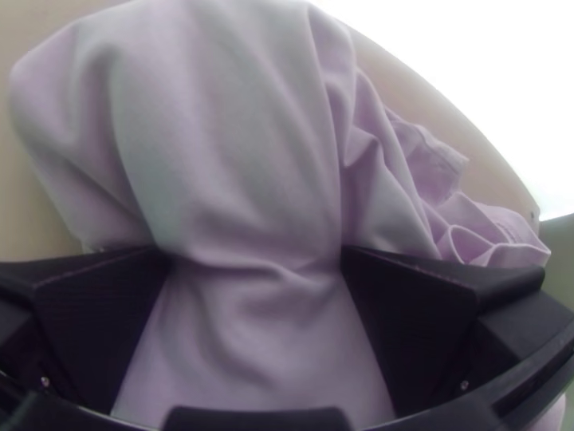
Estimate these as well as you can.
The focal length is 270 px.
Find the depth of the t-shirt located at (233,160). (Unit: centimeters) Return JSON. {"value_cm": 8.2}
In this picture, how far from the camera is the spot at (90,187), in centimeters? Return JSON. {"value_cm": 7.7}
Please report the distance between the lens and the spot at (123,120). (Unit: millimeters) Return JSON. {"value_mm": 69}
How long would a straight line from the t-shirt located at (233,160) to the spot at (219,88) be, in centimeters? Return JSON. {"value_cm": 2.4}
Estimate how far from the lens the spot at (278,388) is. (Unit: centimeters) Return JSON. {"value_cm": 9.2}
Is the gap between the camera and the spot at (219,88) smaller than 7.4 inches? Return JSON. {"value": true}
